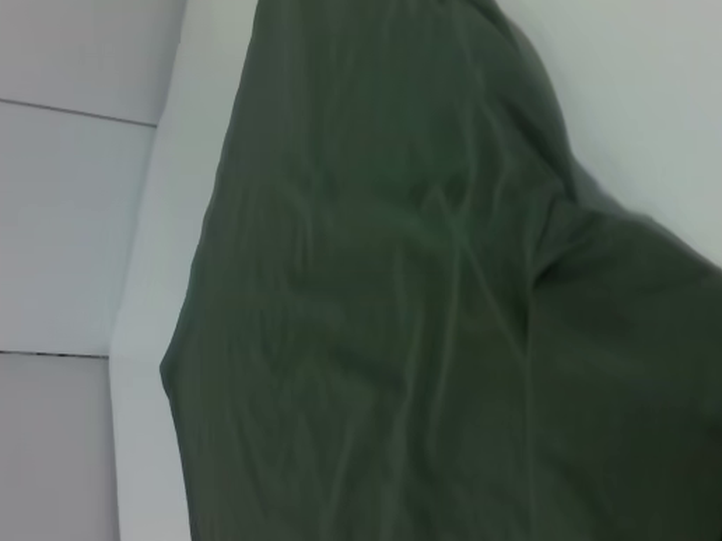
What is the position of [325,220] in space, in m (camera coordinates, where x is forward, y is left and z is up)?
(0.490, 0.021, 0.029)

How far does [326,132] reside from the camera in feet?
1.64

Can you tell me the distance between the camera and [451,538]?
0.33 m

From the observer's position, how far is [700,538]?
0.21 m

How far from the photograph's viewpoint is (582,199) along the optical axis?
286 mm

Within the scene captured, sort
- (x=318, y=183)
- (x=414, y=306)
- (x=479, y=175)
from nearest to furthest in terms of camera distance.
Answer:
(x=479, y=175) → (x=414, y=306) → (x=318, y=183)

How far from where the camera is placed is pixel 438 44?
379 millimetres

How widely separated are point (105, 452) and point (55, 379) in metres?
0.14

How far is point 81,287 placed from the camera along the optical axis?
118.1 cm

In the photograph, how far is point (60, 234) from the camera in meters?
1.11

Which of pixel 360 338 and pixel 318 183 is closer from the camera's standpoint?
pixel 360 338

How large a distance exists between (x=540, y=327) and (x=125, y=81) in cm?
81.6

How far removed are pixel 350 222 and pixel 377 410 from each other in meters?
0.11

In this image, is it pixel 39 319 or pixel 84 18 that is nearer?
pixel 84 18

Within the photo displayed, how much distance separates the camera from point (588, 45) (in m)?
0.29

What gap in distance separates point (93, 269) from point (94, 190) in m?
0.13

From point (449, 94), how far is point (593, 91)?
0.09 metres

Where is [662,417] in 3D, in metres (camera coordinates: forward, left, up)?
(0.230, -0.082, -0.040)

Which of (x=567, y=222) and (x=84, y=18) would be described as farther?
(x=84, y=18)

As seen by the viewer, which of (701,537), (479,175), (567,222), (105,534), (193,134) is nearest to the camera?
(701,537)

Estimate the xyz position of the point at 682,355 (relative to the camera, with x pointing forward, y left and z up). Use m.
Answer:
(0.228, -0.086, -0.023)

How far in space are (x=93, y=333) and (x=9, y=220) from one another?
0.24 meters

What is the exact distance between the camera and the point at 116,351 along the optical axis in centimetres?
120.9
